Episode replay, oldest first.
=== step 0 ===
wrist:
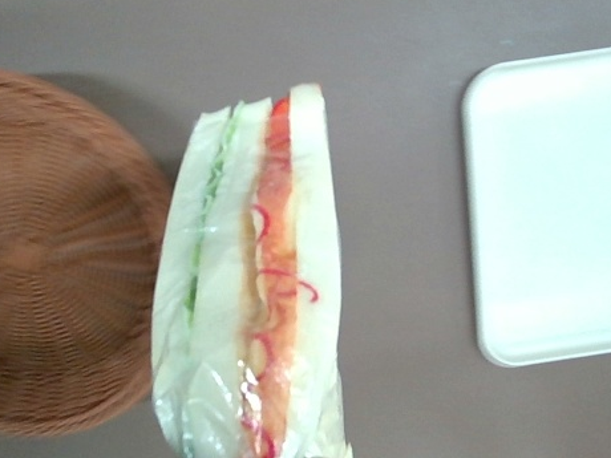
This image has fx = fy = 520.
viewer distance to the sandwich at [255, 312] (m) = 0.120
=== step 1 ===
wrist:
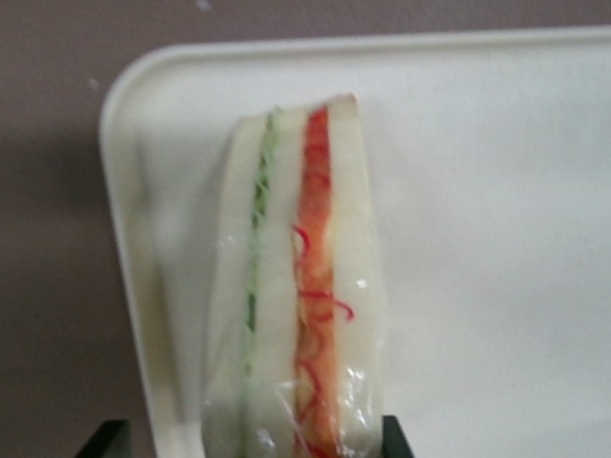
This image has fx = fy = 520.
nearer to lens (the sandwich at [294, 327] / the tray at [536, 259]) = sandwich
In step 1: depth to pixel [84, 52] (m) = 0.199
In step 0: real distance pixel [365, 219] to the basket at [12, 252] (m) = 0.300
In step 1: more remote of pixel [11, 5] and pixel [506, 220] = pixel [506, 220]
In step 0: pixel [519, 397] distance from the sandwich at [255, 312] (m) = 0.443
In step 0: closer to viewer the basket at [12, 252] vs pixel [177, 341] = pixel [177, 341]
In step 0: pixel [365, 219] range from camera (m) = 0.444
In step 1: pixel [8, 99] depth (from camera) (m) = 0.200
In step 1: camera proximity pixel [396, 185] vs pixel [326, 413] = pixel [326, 413]
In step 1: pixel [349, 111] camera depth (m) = 0.193
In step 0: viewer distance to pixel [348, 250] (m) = 0.450
